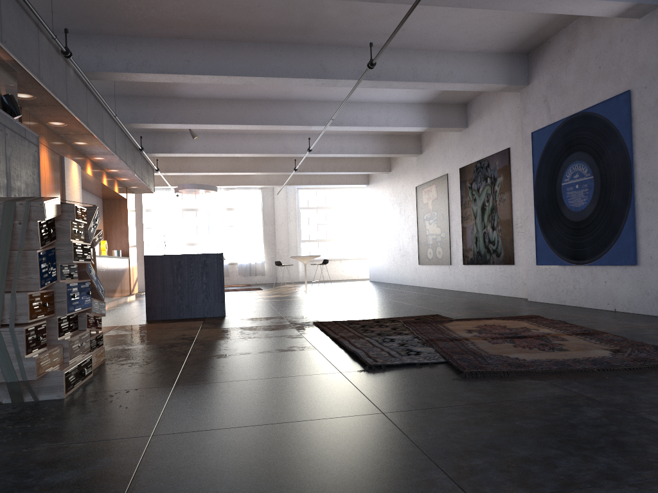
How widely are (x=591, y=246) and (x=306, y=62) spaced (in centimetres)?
480

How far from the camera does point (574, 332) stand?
206 inches

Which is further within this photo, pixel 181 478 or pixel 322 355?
pixel 322 355

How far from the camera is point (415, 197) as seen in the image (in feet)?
50.7

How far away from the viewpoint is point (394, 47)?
28.2 ft

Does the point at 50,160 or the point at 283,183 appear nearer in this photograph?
the point at 50,160

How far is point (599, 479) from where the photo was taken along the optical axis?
1923 mm

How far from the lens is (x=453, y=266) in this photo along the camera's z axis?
1301 cm

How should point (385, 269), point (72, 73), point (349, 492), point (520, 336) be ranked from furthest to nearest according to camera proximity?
point (385, 269)
point (72, 73)
point (520, 336)
point (349, 492)

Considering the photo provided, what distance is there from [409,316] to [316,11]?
412 centimetres

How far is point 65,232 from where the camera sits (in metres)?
3.92

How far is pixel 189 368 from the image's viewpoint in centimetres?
432

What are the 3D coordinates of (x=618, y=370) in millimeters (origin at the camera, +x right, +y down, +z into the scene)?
(1710, 717, 3667)

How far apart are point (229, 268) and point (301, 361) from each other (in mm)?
18142

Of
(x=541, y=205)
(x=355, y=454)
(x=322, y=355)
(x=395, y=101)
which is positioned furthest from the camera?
(x=395, y=101)

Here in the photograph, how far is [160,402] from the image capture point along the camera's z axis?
3263 mm

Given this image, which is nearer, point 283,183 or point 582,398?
point 582,398

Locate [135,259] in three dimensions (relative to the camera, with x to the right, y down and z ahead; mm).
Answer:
(-5489, 2, 14329)

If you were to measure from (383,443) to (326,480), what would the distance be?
442mm

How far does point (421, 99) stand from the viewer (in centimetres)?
1150

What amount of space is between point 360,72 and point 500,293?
4.92 m

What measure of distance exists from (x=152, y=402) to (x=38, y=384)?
2.49 ft

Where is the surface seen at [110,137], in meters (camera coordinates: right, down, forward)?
(-3.98, -2.00, 9.33)
